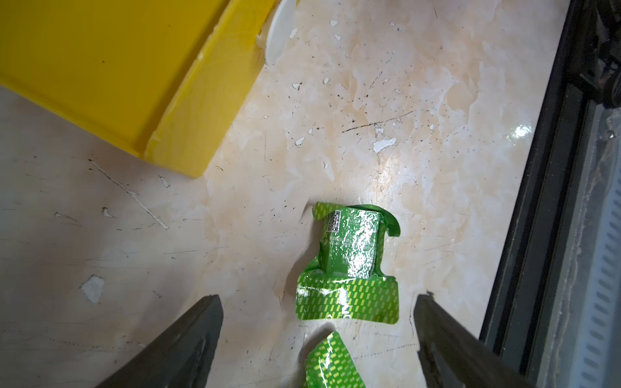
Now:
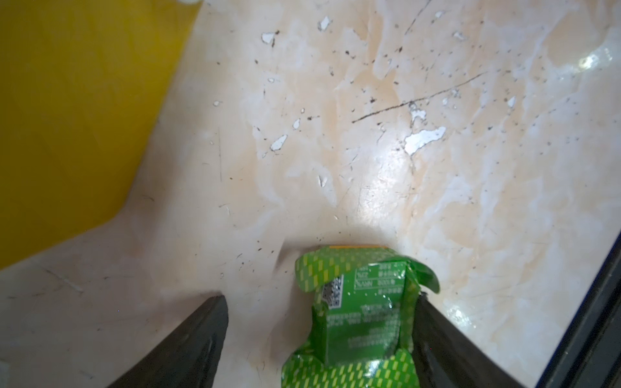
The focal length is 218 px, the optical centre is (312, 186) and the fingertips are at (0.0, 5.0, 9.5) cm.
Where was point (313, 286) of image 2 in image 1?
[323, 216]
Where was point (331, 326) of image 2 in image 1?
[332, 245]
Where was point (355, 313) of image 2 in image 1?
[347, 239]
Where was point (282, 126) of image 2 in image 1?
[302, 132]
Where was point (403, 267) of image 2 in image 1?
[378, 215]
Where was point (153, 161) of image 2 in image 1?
[225, 146]
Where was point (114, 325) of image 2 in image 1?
[184, 255]
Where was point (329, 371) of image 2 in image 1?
[329, 278]
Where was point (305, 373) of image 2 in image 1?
[316, 282]
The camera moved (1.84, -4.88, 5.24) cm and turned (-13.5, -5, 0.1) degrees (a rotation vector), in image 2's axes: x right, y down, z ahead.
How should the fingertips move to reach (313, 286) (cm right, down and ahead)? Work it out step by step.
In image 1: (323, 216)
Lens distortion: small
Without the rotation = (323, 216) rotated by (13.5, 5, -0.1) degrees = (342, 164)
Disparity in y = 164 − 286 = -122 px
Pixels from centre = 164 − 186 = -22 px
Depth = (focal length × move down − pixels from centre × move ahead) / disparity = (218 × (-4.88) − (-22) × 5.24) / (-122) = (-1063.84 − (-115.28)) / (-122) = -948.56 / (-122) = 7.8 cm
Right of the camera ≈ 0.0 cm
Down from the camera ≈ 3.4 cm
From the fingertips = (right, down, depth) − fingertips = (0.0, 3.4, 7.8) − (0.0, 5.0, 9.5) = (0.0, -1.6, -1.7) cm
Between the fingers? no
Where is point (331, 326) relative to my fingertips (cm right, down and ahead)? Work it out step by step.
In image 1: (332, 245)
Lens distortion: small
Without the rotation = (332, 245) rotated by (13.5, 5, -0.1) degrees = (350, 193)
Disparity in y = 193 − 326 = -133 px
Pixels from centre = 193 − 186 = 7 px
Depth = (focal length × move down − pixels from centre × move ahead) / disparity = (218 × (-4.88) − 7 × 5.24) / (-133) = (-1063.84 − 36.68) / (-133) = -1100.52 / (-133) = 8.3 cm
Right of the camera ≈ 0.7 cm
Down from the camera ≈ 5.0 cm
From the fingertips = (right, down, depth) − fingertips = (0.7, 5.0, 8.3) − (0.0, 5.0, 9.5) = (0.7, 0.0, -1.2) cm
Between the fingers? yes
